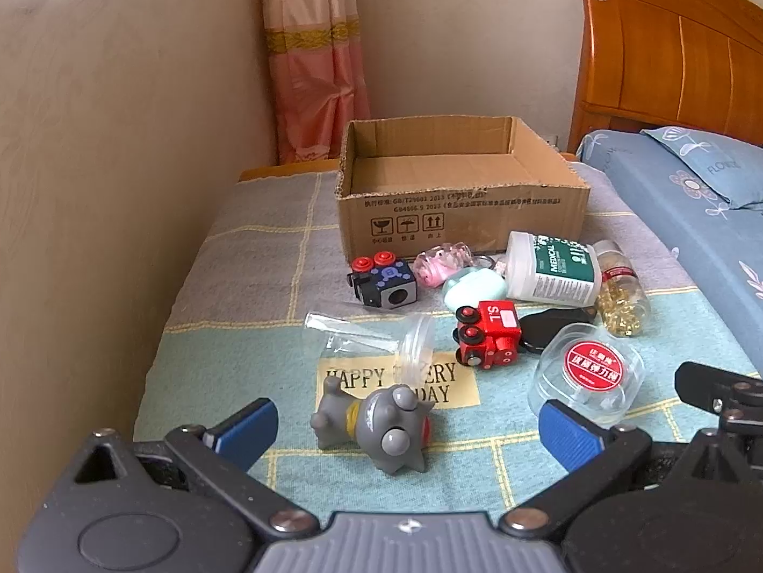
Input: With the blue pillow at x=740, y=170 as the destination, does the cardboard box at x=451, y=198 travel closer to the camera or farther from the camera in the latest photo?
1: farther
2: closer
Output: 1
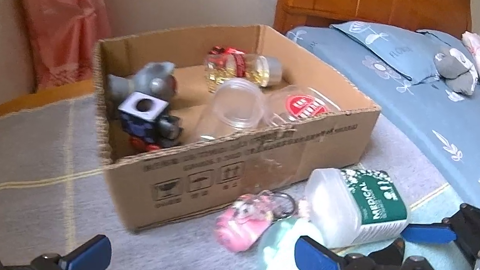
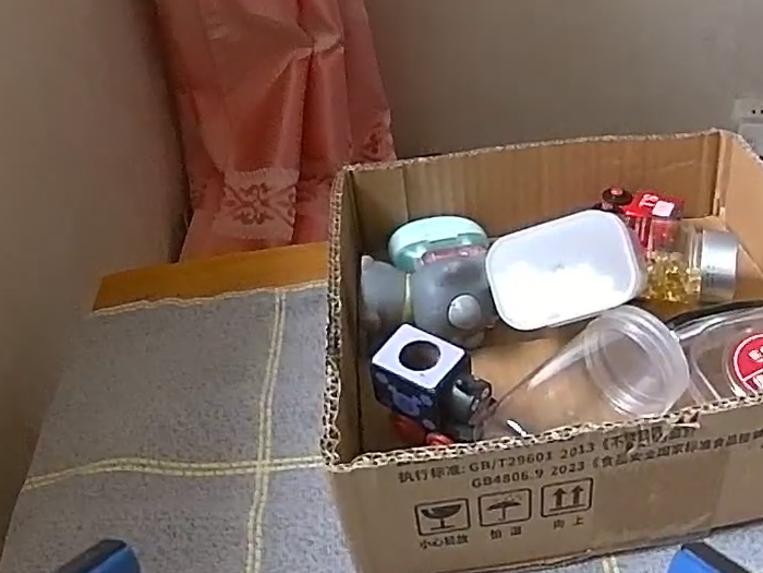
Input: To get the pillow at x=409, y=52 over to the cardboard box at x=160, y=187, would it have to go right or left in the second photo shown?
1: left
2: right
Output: 1
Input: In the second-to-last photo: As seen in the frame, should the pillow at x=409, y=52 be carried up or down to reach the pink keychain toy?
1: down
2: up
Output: 1
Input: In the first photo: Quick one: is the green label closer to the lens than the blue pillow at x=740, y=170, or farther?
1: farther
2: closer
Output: 2
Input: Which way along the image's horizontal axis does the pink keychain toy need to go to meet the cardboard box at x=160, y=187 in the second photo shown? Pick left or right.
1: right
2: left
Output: 2
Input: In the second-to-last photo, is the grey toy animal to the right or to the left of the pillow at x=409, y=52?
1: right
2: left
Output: 2
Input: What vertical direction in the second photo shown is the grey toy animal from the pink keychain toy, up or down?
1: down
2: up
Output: 2
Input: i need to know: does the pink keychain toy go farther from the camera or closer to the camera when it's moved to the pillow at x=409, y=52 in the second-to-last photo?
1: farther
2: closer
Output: 1
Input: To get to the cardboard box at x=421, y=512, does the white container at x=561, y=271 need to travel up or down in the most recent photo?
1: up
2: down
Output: 2
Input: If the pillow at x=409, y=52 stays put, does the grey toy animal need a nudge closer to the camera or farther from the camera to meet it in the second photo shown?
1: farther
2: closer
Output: 1
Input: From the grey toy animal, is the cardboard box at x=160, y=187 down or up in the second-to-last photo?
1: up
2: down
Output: 2
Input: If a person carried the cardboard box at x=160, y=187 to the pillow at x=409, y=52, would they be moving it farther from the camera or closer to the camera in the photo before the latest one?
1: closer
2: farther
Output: 2
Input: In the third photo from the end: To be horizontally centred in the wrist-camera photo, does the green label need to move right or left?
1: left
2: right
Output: 1
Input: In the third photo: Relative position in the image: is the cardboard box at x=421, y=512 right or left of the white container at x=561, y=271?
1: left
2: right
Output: 1
